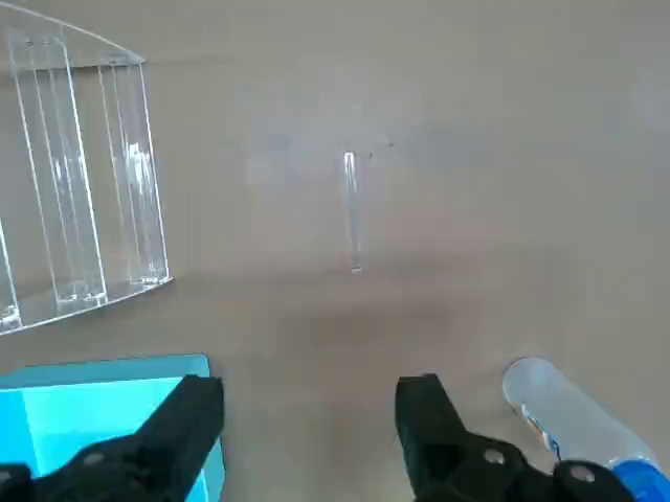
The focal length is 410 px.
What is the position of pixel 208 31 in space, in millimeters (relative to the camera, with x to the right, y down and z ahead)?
(-178, -309, 554)

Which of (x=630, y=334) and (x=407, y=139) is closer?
(x=407, y=139)

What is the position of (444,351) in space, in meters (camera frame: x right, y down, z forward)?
(0.164, 0.150, 0.627)

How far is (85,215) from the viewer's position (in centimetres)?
59.4

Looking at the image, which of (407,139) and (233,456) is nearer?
(407,139)

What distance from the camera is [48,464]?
0.65 m

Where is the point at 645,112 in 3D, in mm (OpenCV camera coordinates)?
(435, -203, 568)

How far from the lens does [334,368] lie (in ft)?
2.07

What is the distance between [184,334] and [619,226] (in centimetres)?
67.5

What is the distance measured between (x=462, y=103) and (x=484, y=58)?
0.07m

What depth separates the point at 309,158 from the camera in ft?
1.91

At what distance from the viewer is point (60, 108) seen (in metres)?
0.57

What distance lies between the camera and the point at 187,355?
63.0 cm

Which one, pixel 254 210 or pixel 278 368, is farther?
pixel 278 368

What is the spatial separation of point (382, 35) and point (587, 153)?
1.107 ft

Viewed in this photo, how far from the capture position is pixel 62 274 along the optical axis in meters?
0.61

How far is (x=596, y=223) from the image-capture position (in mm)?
594

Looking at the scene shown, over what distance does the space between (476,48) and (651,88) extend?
9.97 inches

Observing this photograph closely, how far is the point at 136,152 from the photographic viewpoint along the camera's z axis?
580 millimetres

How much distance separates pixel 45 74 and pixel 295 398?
1.955 feet

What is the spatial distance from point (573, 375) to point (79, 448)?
798mm
